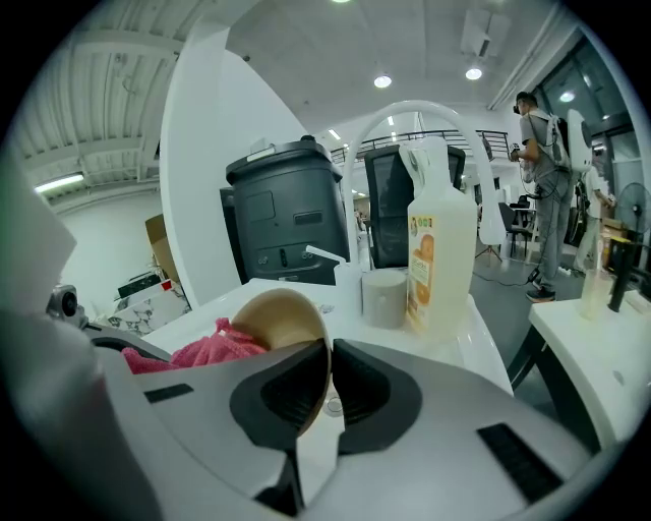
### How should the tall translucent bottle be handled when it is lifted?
Grip its body firmly and keep it upright.

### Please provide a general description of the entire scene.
The view shows a bright indoor workspace with white tables, a translucent bottle with an orange label, a pink cloth and a large dark container. The gripper's dark fingers are in the foreground, holding a pale, rounded item. People and office chairs can be seen in the background beneath ceiling lights.

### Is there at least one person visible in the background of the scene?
Yes, a person is standing in the background on the right.

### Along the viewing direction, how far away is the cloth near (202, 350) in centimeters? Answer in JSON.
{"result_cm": 10.7}

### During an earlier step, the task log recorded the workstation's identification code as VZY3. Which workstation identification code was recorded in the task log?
The recorded workstation identification code was VZY3.

